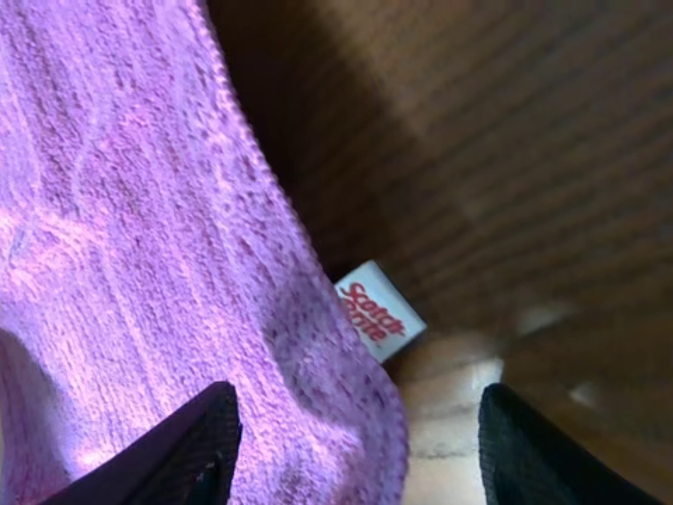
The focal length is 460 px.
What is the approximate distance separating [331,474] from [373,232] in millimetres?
67

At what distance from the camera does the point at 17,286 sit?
0.228 meters

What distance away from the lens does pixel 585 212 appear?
7.9 centimetres

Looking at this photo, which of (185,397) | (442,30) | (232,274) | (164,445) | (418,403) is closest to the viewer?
(164,445)

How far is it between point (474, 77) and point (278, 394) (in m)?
0.100

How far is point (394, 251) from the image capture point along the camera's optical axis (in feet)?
0.342

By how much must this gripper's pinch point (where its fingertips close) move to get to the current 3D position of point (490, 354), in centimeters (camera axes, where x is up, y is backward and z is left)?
(1.3, 0.0, -2.9)

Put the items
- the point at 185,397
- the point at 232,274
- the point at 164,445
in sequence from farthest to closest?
the point at 185,397, the point at 232,274, the point at 164,445

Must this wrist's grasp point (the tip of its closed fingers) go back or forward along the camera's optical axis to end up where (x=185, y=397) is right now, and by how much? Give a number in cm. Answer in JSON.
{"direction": "forward", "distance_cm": 7.0}

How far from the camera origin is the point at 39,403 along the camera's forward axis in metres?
0.255

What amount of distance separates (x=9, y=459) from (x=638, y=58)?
34.2cm

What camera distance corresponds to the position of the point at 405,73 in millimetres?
94

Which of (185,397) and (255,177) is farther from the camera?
(185,397)

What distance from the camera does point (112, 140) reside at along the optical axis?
0.159 meters

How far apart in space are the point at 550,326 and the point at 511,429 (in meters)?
0.023

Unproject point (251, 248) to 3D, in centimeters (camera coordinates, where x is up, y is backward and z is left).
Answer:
(0.1, -10.0, 1.8)

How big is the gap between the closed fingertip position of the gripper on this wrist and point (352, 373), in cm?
0.9

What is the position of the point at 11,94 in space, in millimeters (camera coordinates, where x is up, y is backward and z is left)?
(66, -195, 136)

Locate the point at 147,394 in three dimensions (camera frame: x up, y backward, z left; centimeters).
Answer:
(-5.6, -18.2, 7.4)

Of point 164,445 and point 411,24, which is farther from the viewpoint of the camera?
point 411,24

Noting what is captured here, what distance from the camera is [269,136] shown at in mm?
120

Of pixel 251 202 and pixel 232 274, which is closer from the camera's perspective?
pixel 251 202

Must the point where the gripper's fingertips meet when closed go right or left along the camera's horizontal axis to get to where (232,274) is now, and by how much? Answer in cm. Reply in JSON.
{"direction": "left", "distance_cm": 3.5}

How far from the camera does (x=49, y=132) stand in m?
0.181

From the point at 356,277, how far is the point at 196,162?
6.6 centimetres

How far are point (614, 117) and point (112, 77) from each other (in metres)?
0.150

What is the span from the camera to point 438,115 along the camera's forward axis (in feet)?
0.300
